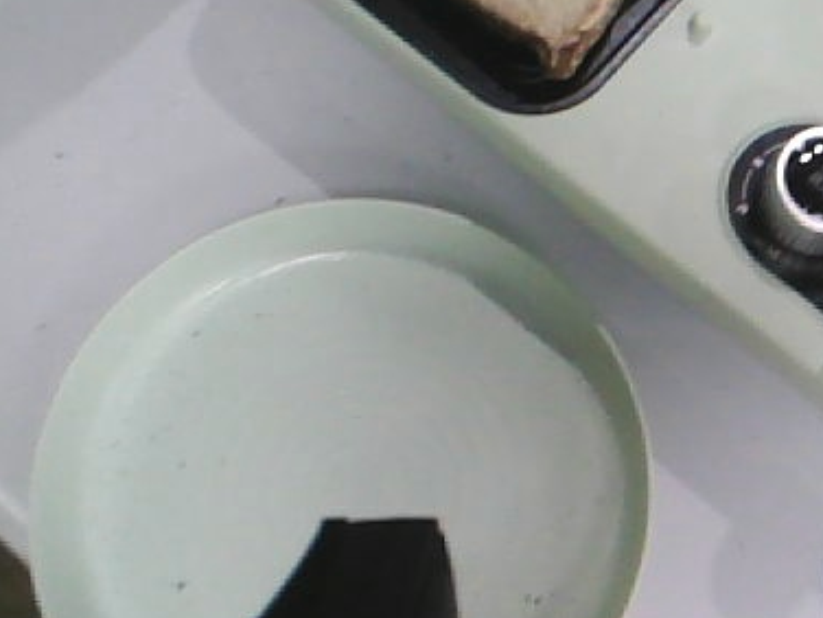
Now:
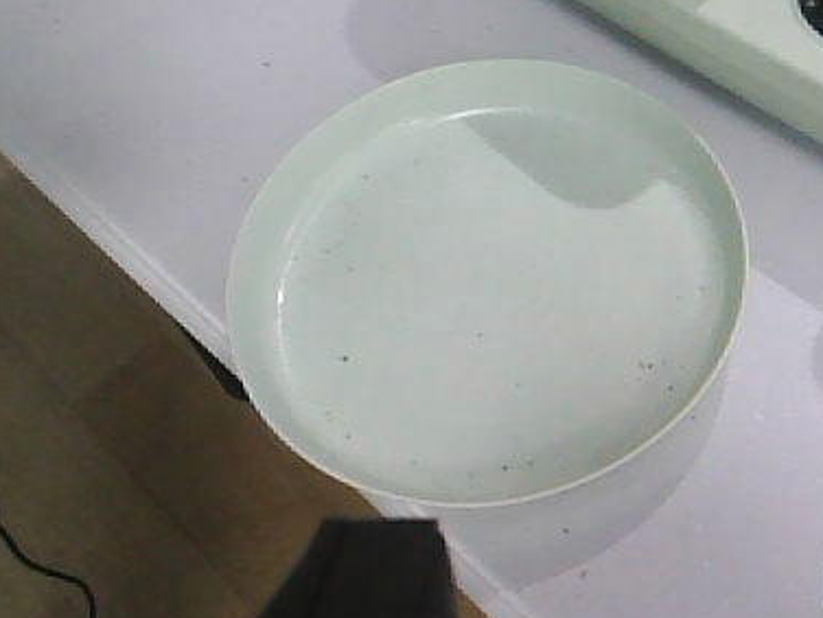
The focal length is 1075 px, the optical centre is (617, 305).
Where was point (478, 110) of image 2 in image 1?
[332, 253]
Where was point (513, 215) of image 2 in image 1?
[379, 395]
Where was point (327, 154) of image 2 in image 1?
[146, 313]
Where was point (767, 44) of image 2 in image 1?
[686, 261]
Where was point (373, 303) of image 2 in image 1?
[212, 512]
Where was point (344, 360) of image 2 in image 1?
[180, 590]
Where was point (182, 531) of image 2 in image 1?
hidden
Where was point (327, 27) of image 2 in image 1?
[138, 93]
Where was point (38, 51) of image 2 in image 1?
out of view
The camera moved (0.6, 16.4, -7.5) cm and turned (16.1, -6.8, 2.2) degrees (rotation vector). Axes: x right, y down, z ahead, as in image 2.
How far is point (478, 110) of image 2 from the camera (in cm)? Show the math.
Match in image 1: (332, 253)
Lens distortion: small
With the camera's turn undone = (332, 253) rotated by (-16.1, 6.8, -2.2) degrees = (464, 566)
Shift in y = 566 − 110 = 456 px
Pixels from centre = 566 − 305 = 261 px
Depth = (focal length × move down − pixels from centre × move ahead) ÷ shift = (1075 × 16.4 − 261 × (-7.5)) ÷ 456 = (17630 − (-1957.5)) ÷ 456 = 19587.5 ÷ 456 = 43.0 cm
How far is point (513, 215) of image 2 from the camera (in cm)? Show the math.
Match in image 1: (379, 395)
Lens distortion: small
With the camera's turn undone = (379, 395) rotated by (-16.1, 6.8, -2.2) degrees = (509, 718)
Shift in y = 718 − 215 = 503 px
Pixels from centre = 718 − 305 = 413 px
Depth = (focal length × move down − pixels from centre × move ahead) ÷ shift = (1075 × 16.4 − 413 × (-7.5)) ÷ 503 = (17630 − (-3097.5)) ÷ 503 = 20727.5 ÷ 503 = 41.2 cm
